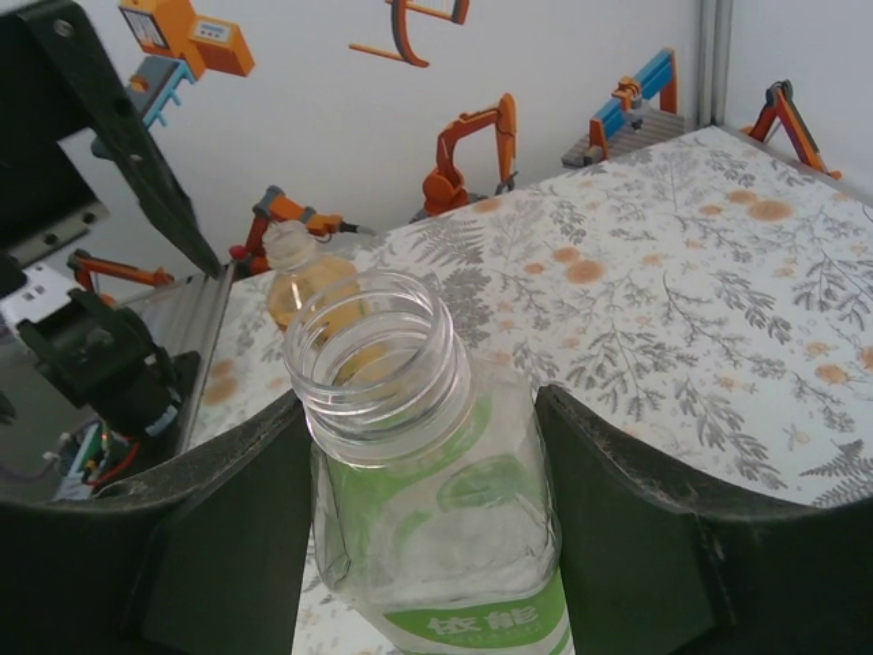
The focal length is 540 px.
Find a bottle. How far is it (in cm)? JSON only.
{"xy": [434, 526], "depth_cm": 11.4}
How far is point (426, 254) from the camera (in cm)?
67.3
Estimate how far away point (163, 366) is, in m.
0.562
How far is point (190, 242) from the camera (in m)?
0.237
